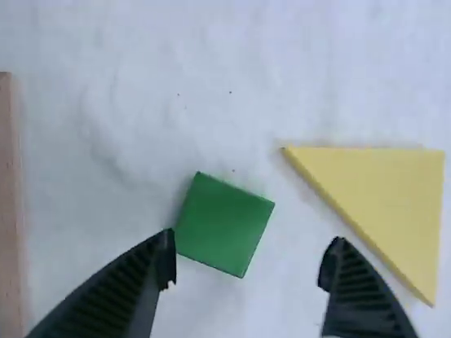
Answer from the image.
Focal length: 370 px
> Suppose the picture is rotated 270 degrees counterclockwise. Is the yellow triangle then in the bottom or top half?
Bottom.
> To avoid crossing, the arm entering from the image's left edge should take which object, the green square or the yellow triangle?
The green square.
